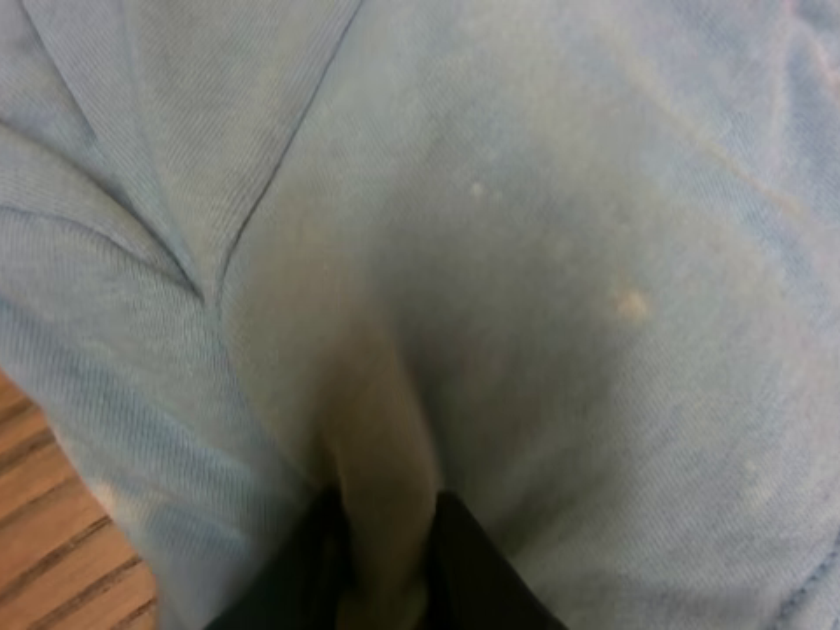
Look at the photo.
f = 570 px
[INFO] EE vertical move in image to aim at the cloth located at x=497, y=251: up
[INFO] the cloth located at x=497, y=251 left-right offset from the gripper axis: 2.1 centimetres right
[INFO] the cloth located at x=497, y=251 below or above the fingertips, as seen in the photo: above
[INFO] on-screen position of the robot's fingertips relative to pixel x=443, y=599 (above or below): above
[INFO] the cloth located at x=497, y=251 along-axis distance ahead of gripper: 3.0 centimetres
